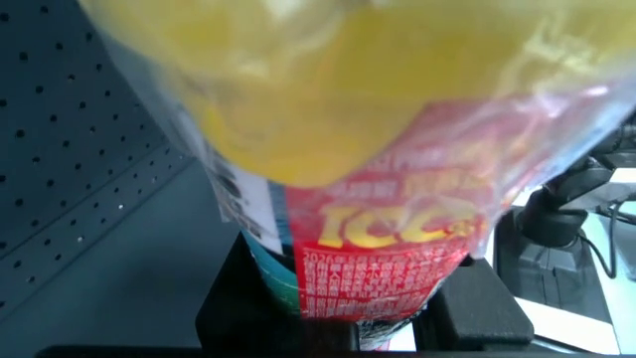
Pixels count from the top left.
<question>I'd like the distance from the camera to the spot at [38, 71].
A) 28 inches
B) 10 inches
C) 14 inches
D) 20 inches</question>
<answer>B)</answer>
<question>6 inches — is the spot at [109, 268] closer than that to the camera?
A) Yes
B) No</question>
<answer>B)</answer>
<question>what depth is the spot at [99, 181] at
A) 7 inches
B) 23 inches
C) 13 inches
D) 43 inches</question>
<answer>C)</answer>
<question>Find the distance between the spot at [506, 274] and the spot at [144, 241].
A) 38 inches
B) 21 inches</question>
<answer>B)</answer>
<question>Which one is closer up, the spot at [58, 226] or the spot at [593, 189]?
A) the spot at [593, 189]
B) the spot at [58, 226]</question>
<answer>B)</answer>
